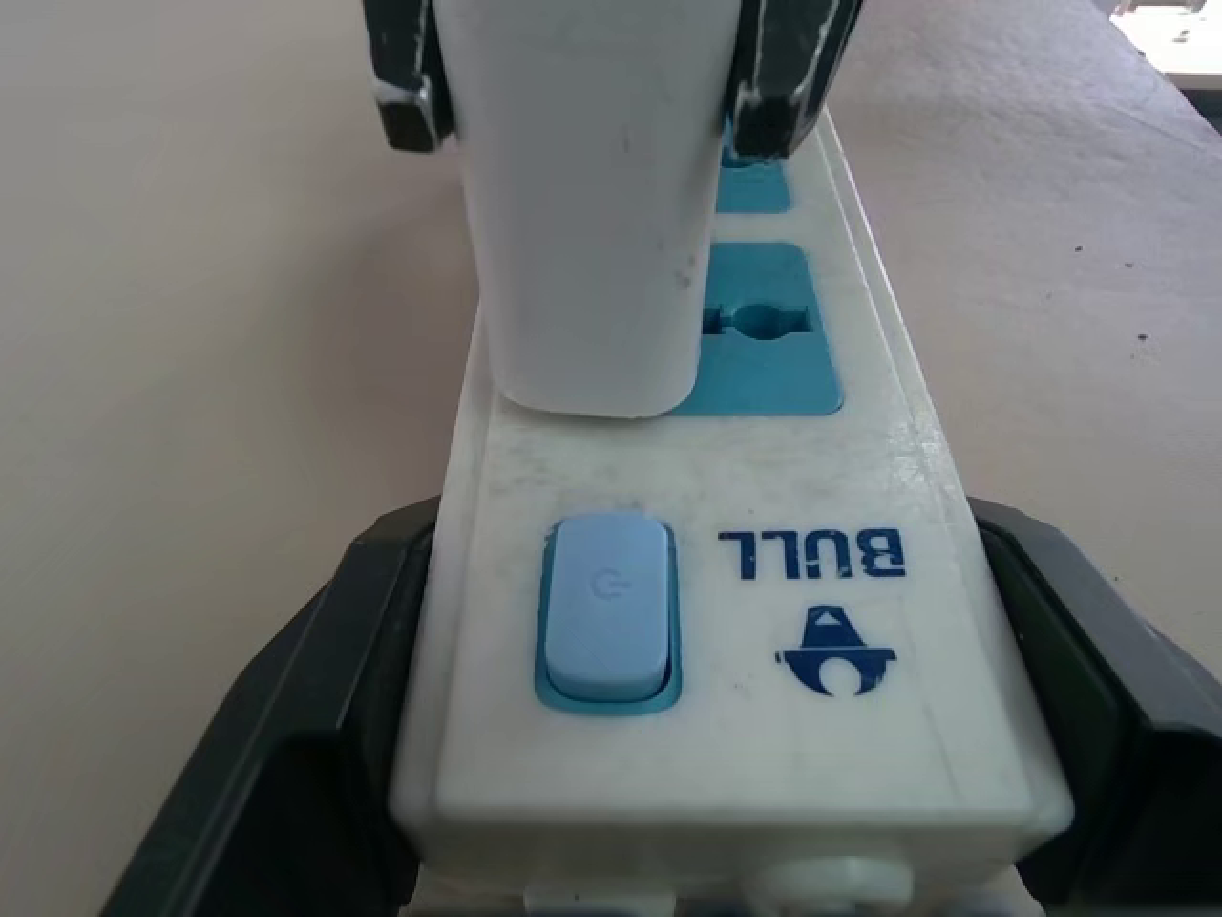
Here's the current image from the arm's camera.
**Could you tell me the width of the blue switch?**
about 0.5 inches

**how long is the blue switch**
about 0.7 inches

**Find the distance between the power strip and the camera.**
about 2.8 inches

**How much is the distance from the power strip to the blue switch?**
about 0.9 inches

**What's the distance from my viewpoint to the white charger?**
about 2.7 inches

